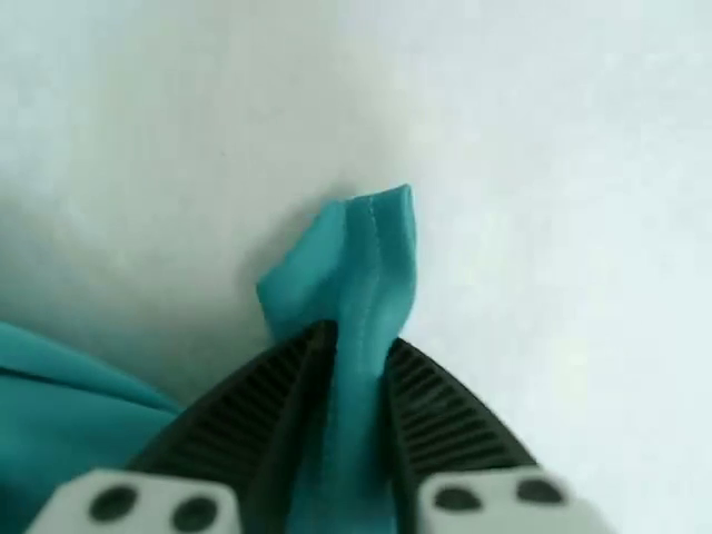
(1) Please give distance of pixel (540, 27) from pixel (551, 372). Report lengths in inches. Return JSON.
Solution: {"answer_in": 3.6}
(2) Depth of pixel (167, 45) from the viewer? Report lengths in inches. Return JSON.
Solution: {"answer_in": 5.0}
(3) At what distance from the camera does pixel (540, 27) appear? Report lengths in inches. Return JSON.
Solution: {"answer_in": 5.0}
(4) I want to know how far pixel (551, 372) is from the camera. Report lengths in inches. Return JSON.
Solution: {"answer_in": 5.4}
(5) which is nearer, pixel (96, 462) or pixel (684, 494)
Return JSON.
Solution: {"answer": "pixel (96, 462)"}
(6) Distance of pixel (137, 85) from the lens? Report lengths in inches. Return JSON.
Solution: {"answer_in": 5.0}
